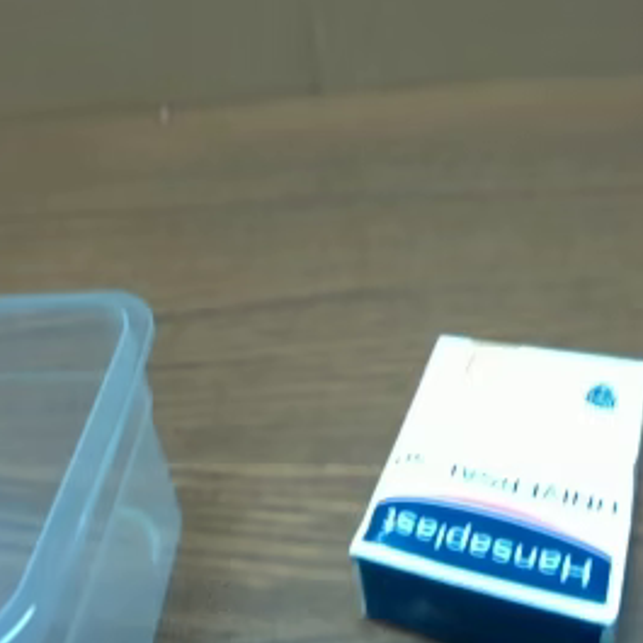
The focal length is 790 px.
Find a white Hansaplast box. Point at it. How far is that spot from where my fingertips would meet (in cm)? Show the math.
Where the fingertips would meet: pixel (299, 565), depth ~ 9.5 cm
White Hansaplast box: pixel (493, 535), depth ~ 24.2 cm
Ahead = object depth - fingertip depth = 24.2 - 9.5 = 14.7 cm
Right of the fingertips ~ 6.0 cm
Down from the fingertips ~ 4.5 cm
Distance = sqrt(ahead**2 + right**2 + down**2) = sqrt(14.7**2 + 6.0**2 + 4.5**2) = 16.5 cm
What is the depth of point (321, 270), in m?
0.432
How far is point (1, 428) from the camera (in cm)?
30.3
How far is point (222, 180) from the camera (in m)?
0.535
